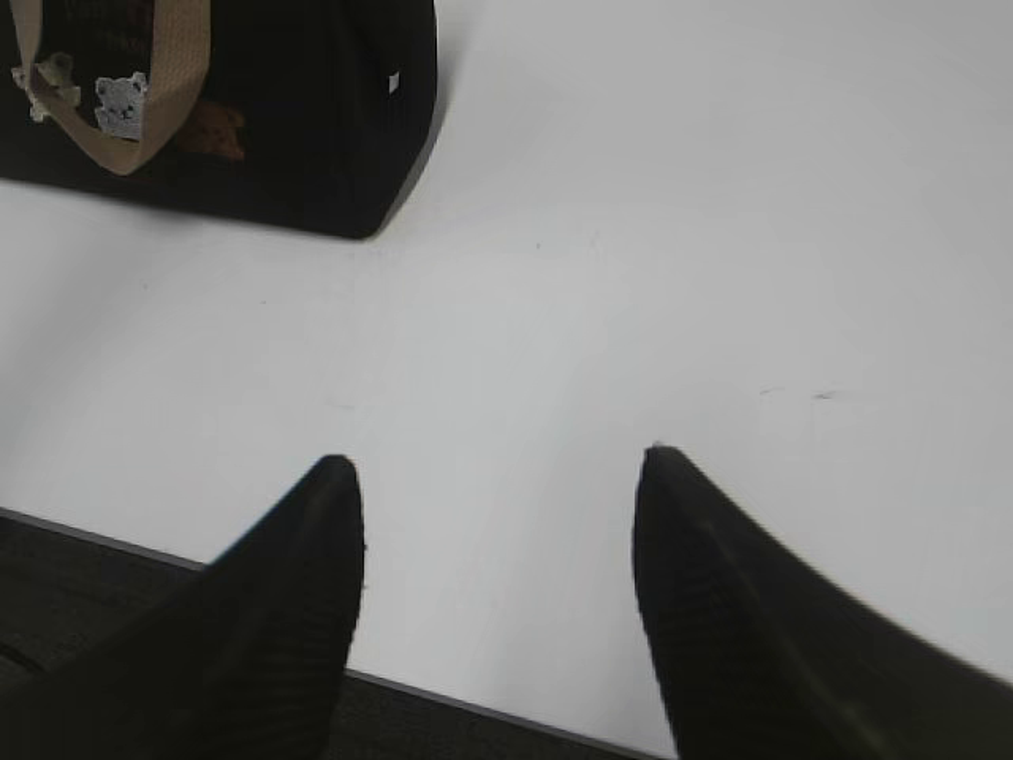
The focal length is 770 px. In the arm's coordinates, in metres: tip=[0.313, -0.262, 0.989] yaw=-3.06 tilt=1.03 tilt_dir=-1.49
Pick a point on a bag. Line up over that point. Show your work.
Bag: at (284, 111)
Going straight down, the gripper lands at: (493, 740)
Gap right in the picture: about -0.098 m
Gap up in the picture: about 0.258 m
Picture right, in the arm's axes = (cos(yaw), sin(yaw)) = (cos(-3.06), sin(-3.06)) = (-0.997, -0.082)
Picture up, in the arm's axes = (-sin(yaw), cos(yaw)) = (0.082, -0.997)
Move = gap right * picture right + gap up * picture up = -0.098 * (-0.997, -0.082) + 0.258 * (0.082, -0.997) = (0.119, -0.249) m
Target = tip + move = (0.313, -0.262) + (0.119, -0.249) = (0.432, -0.511) m
Distance to move = sqrt(0.119^2 + (-0.249)^2) = 0.276 m
Lined up before moving (within 0.02 m)? 0.276 >= 0.02, so no
